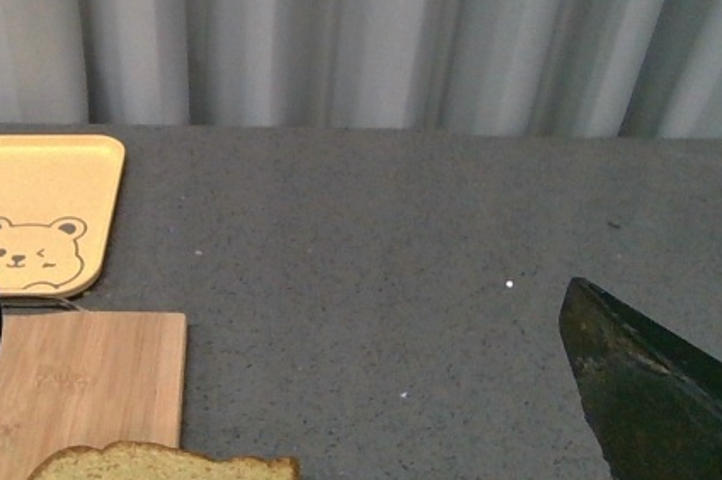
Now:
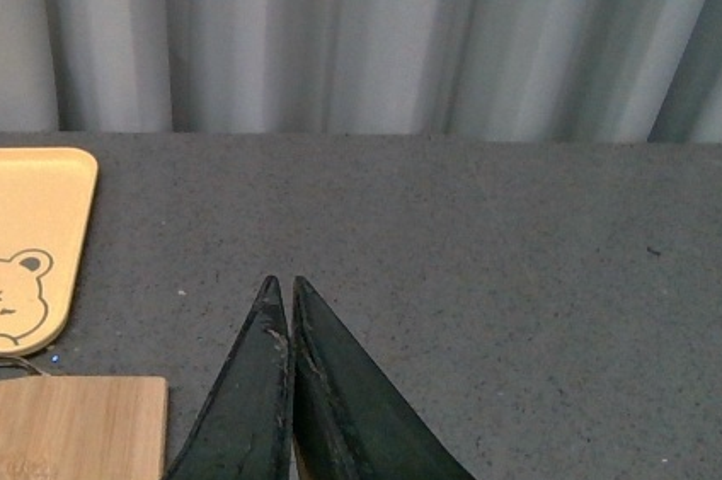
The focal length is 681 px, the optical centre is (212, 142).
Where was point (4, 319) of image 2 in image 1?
[46, 270]
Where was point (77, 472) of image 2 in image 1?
[112, 381]
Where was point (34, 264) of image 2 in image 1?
[71, 229]
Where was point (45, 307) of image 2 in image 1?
[81, 262]
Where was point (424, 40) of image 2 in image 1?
[414, 42]
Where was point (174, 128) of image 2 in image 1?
[191, 122]
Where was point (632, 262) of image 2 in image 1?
[594, 234]
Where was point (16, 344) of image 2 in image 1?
[57, 289]
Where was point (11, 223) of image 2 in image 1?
[49, 196]
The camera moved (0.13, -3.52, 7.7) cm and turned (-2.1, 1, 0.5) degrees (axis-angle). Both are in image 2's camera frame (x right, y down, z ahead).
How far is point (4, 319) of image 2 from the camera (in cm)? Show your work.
Match in image 1: (46, 270)
Lens distortion: small
Without the rotation = (46, 270) rotated by (2.1, -1, -0.5) degrees = (35, 246)
Disparity in y = 246 − 319 = -73 px
Pixels from centre = 246 − 142 = 104 px
Depth = (focal length × move down − pixels from centre × move ahead) ÷ disparity = (681 × (-3.52) − 104 × 7.7) ÷ (-73) = (-2397.12 − 800.8) ÷ (-73) = -3197.92 ÷ (-73) = 43.8 cm
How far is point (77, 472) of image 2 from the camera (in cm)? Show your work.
Match in image 1: (112, 381)
Lens distortion: small
Without the rotation = (112, 381) rotated by (2.1, -1, -0.5) degrees = (103, 355)
Disparity in y = 355 − 472 = -117 px
Pixels from centre = 355 − 142 = 213 px
Depth = (focal length × move down − pixels from centre × move ahead) ÷ disparity = (681 × (-3.52) − 213 × 7.7) ÷ (-117) = (-2397.12 − 1640.1) ÷ (-117) = -4037.22 ÷ (-117) = 34.5 cm
